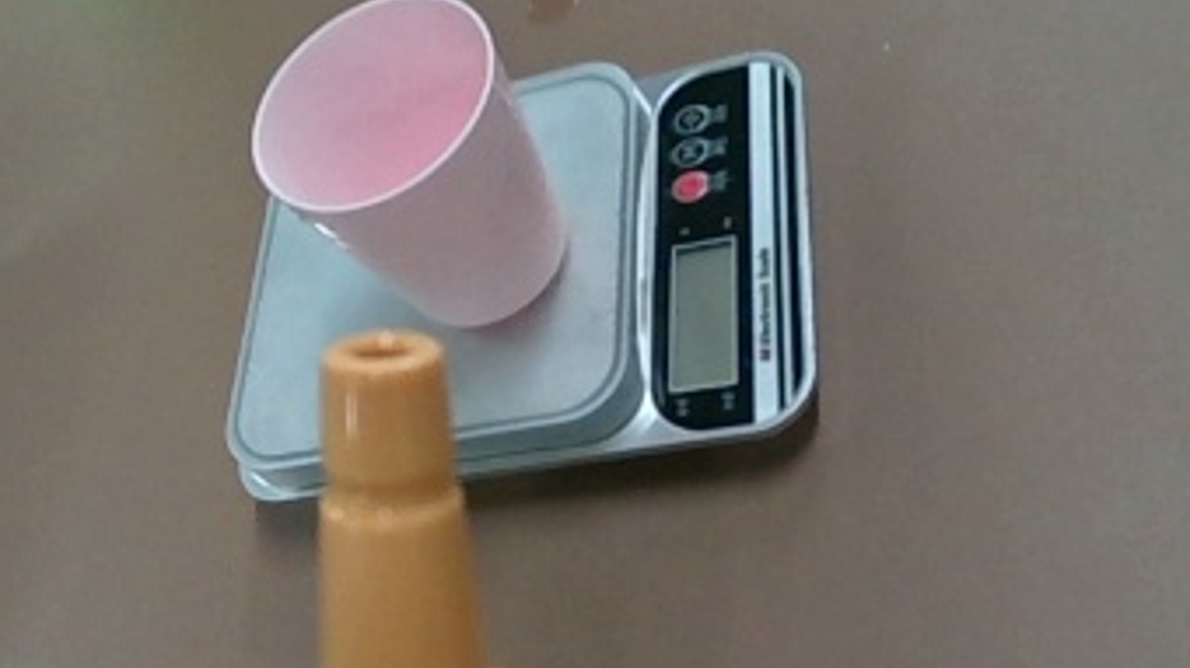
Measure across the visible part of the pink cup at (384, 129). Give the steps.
True size ~ 9.8 cm
Edge pixels: (340, 16), (461, 322)
Size in pixels = sqrt((461 - 340)**2 + (322 - 16)**2) = 329 px
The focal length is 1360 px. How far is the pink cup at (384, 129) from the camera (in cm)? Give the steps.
Depth = focal length * true size / size in pixels = 1360 * 9.8 / 329 = 40.5 cm
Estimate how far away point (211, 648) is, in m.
0.467
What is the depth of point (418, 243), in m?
0.381
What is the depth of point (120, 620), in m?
0.489
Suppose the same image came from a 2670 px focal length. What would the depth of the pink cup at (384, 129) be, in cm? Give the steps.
Depth = focal length * true size / size in pixels = 2670 * 9.8 / 329 = 79.5 cm
